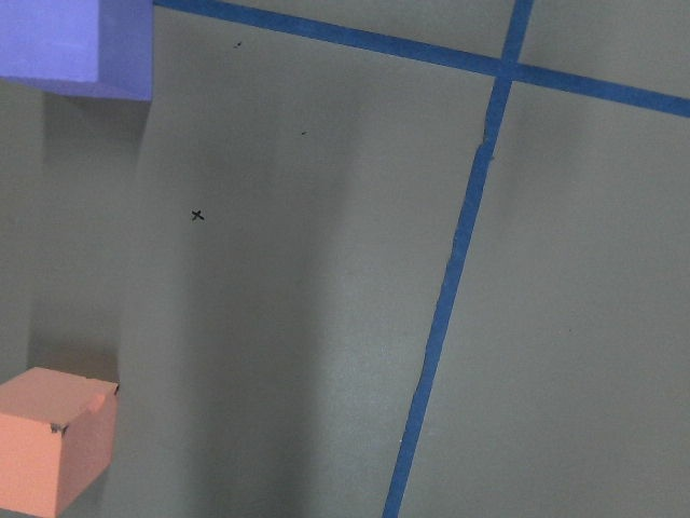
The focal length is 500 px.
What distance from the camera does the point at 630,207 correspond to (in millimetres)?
297

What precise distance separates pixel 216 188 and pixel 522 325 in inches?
8.25

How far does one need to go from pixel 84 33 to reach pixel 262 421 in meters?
0.25

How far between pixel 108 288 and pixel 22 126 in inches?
4.52

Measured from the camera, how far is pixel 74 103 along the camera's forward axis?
310mm

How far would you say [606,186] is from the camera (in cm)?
29.6

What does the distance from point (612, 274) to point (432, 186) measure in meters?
0.12

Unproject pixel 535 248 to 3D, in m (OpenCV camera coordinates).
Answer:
(0.115, -0.005, 0.304)

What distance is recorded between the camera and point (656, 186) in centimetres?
29.4

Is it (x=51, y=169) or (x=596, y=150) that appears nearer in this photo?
(x=596, y=150)

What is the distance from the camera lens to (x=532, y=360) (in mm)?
314

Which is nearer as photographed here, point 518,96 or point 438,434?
point 518,96

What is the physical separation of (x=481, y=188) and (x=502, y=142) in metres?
0.03

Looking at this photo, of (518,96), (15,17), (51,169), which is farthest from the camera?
(51,169)

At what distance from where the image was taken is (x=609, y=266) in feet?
0.99

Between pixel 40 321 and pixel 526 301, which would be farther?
pixel 40 321

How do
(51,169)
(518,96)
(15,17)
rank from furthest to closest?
1. (51,169)
2. (518,96)
3. (15,17)

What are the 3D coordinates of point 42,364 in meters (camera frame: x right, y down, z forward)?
(-0.206, 0.072, 0.337)

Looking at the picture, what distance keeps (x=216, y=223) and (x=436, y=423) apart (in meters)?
0.19

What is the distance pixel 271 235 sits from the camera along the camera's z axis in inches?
12.35

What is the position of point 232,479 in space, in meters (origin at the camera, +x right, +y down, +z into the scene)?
(-0.078, 0.152, 0.341)

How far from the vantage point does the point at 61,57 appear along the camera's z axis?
0.25m

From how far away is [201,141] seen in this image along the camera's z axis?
308 mm
